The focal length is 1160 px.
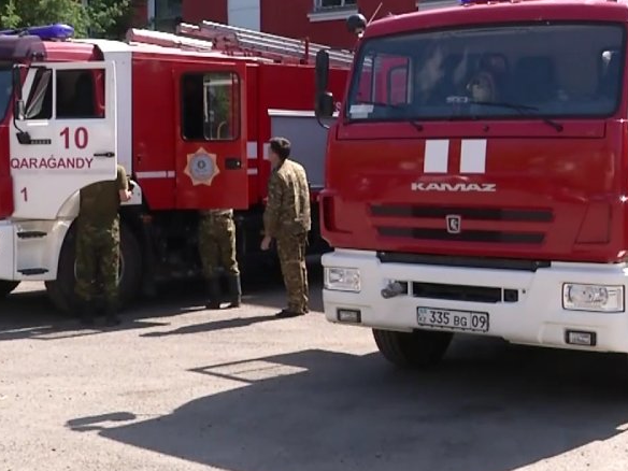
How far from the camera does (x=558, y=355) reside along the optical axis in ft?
30.8

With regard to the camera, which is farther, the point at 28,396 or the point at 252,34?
the point at 252,34

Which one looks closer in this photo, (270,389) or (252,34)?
(270,389)

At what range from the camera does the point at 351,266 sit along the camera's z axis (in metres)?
7.71

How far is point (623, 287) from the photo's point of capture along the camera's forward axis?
6709 millimetres

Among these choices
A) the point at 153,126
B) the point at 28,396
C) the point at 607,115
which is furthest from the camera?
the point at 153,126

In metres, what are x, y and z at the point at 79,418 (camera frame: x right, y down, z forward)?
(-1.49, 1.16, 7.49)

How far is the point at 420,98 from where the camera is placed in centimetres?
754

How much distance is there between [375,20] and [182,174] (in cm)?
443

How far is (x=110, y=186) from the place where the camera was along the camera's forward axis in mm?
10769

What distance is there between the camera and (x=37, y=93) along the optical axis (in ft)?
35.7

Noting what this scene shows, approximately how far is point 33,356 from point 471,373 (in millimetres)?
3572

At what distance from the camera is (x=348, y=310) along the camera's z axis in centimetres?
779

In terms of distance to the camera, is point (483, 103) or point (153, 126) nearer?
point (483, 103)

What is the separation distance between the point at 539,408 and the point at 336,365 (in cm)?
197

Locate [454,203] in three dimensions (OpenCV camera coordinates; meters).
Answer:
(0.88, -0.20, 7.19)

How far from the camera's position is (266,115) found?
12.9 m

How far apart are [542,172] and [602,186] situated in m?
0.37

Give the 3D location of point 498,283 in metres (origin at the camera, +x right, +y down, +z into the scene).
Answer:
(1.13, 0.29, 7.04)

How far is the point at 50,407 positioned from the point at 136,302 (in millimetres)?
4742

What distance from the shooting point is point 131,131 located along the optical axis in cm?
1156

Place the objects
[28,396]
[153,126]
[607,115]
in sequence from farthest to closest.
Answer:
[153,126] → [28,396] → [607,115]

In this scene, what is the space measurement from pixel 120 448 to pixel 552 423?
8.69ft
